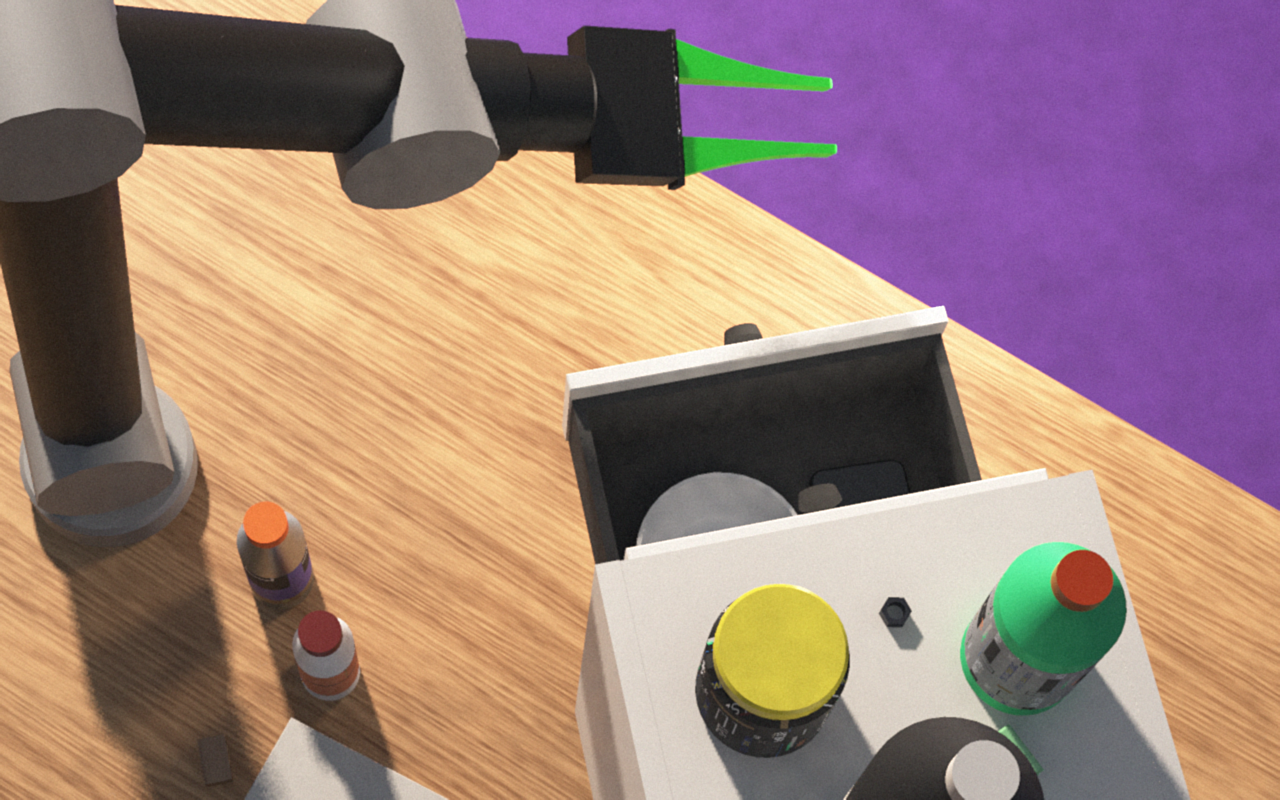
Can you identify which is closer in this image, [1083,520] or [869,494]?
[1083,520]

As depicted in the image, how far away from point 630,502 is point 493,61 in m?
0.364

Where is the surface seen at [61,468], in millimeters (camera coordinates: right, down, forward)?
(-398, 47, 1624)

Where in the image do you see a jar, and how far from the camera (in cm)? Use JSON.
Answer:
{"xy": [772, 670], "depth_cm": 126.5}

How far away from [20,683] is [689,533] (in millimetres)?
503

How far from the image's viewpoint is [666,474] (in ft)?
5.429

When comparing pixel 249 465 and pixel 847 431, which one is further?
pixel 249 465

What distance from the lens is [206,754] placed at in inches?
66.65

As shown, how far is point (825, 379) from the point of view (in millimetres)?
1632

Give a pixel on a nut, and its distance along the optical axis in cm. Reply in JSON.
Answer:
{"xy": [901, 605], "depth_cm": 138.1}

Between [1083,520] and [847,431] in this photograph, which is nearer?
[1083,520]

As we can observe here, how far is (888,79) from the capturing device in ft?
8.997

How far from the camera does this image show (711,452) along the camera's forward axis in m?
1.663

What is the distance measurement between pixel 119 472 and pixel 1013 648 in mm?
679

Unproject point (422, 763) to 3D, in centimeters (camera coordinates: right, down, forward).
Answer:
(-15.8, 26.3, 171.0)

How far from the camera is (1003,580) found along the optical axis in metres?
1.274

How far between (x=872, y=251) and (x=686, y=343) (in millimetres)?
863

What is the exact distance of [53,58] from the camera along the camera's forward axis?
117.8cm

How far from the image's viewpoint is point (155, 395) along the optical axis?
1687 mm
